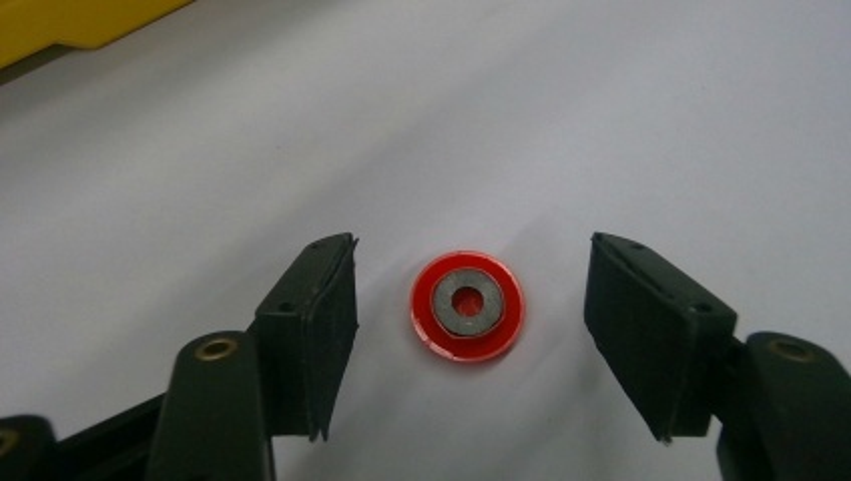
So how far is the red wheel at (x=468, y=307) from the red disc at (x=476, y=347)? Reply in plain English.
It's about 0.011 meters.
would the red disc be more than 0.057 meters across
nope
How wide should I open the fingers to get around the red wheel? Reply in plain English.
0.028 meters wide.
